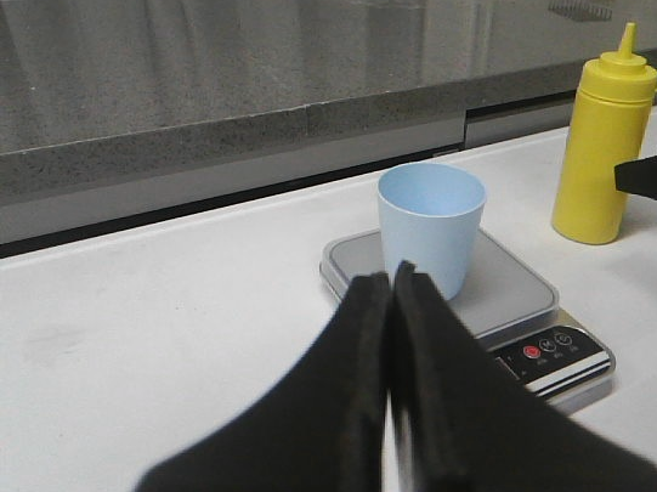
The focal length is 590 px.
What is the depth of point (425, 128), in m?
0.712
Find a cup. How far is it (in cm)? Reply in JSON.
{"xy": [430, 202], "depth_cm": 44.9}
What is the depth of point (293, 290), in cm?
49.2
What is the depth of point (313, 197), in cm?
62.9
